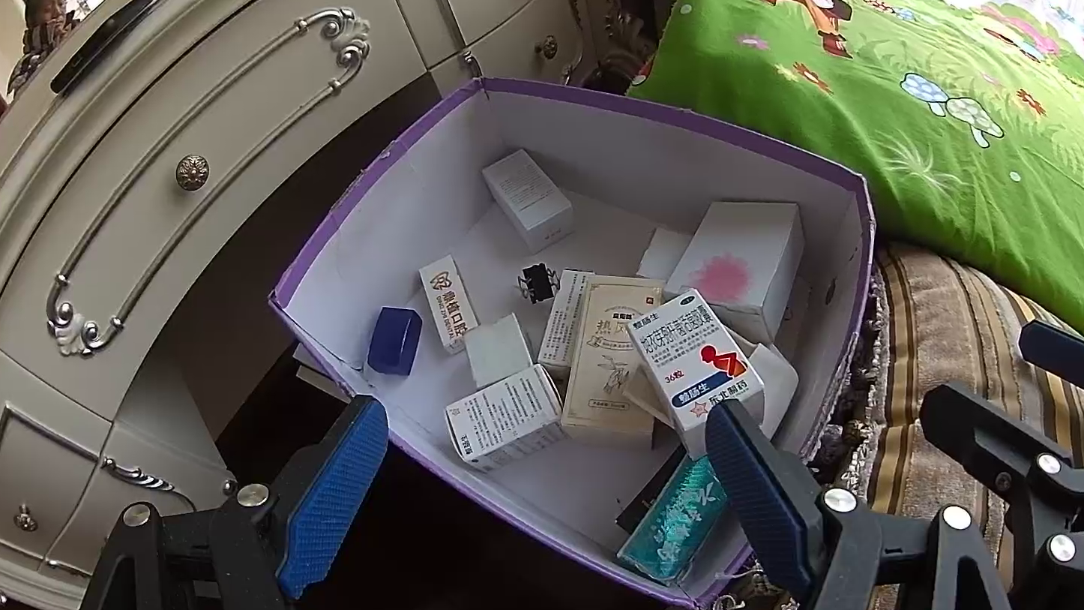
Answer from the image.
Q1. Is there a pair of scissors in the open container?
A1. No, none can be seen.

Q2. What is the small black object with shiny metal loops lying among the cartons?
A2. It looks like a black binder clip.

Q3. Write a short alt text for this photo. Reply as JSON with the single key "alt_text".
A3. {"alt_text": "An open bin holding small cartons and other items, seen from above between a pale ornate dresser and some colourful fabric, with gripper fingers in the foreground."}

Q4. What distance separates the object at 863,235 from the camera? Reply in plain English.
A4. The camera sees the object at 863,235 at a depth of 8.0 in.

